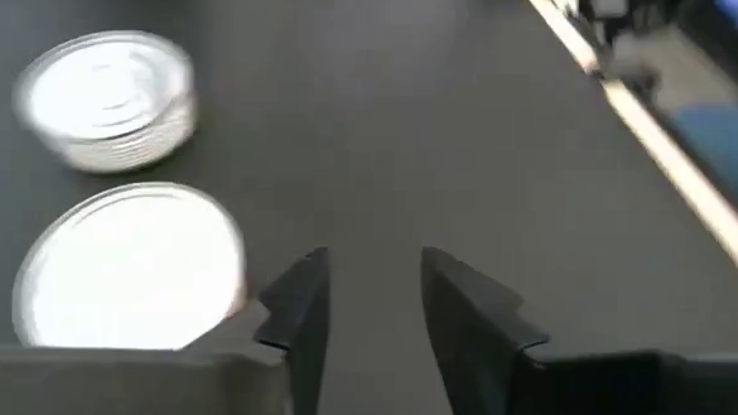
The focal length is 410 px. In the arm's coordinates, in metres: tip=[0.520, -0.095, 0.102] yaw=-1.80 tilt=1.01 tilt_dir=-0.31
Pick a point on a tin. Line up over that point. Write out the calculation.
Tin: pixel (102, 90)
Spot straight below the gripper: (336, 368)
Gap right in the picture ~ -0.134 m
Gap up in the picture ~ 0.133 m
Picture right, in the arm's axes = (cos(yaw), sin(yaw)) = (cos(-1.80), sin(-1.80)) = (-0.227, -0.974)
Picture up, in the arm's axes = (-sin(yaw), cos(yaw)) = (0.974, -0.227)
Move = gap right * picture right + gap up * picture up = -0.134 * (-0.227, -0.974) + 0.133 * (0.974, -0.227) = (0.160, 0.100) m
Target = tip + move = (0.520, -0.095) + (0.160, 0.100) = (0.680, 0.005) m
Length of the move = sqrt(0.160**2 + 0.100**2) = 0.189 m
Lined up before the move (within 0.02 m)? 0.189 >= 0.02, so no
